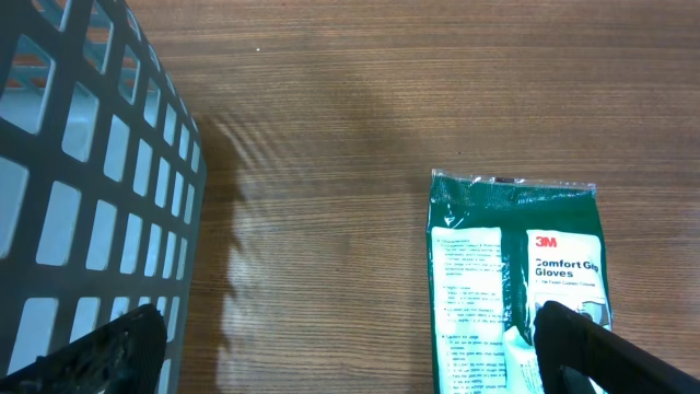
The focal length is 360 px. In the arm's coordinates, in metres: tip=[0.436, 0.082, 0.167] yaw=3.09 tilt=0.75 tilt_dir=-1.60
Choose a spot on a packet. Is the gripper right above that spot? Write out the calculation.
Packet: at (516, 245)
Going straight down, the gripper lands at: (353, 311)
Error right in the picture ≈ 0.123 m
Error up in the picture ≈ 0.048 m
Picture right, in the arm's axes = (cos(yaw), sin(yaw)) = (cos(3.09), sin(3.09)) = (-0.999, 0.052)
Picture up, in the arm's axes = (-sin(yaw), cos(yaw)) = (-0.052, -0.999)
Move = error right × picture right + error up × picture up = 0.123 × (-0.999, 0.052) + 0.048 × (-0.052, -0.999) = (-0.125, -0.042) m
Target = tip + move = (0.436, 0.082) + (-0.125, -0.042) = (0.311, 0.040) m
Length of the move = √((-0.125)² + (-0.042)²) = 0.132 m
Lined up (within 0.02 m)? 0.132 ≥ 0.02, so no
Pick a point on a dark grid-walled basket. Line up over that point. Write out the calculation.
Dark grid-walled basket: at (103, 169)
Going straight down, the gripper lands at: (353, 311)
Error right in the picture ≈ -0.100 m
Error up in the picture ≈ 0.056 m
Picture right, in the arm's axes = (cos(yaw), sin(yaw)) = (cos(3.09), sin(3.09)) = (-0.999, 0.052)
Picture up, in the arm's axes = (-sin(yaw), cos(yaw)) = (-0.052, -0.999)
Move = error right × picture right + error up × picture up = -0.100 × (-0.999, 0.052) + 0.056 × (-0.052, -0.999) = (0.097, -0.061) m
Target = tip + move = (0.436, 0.082) + (0.097, -0.061) = (0.533, 0.021) m
Length of the move = √(0.097² + (-0.061)²) = 0.115 m
Lined up before the move (within 0.02 m)? 0.115 ≥ 0.02, so no
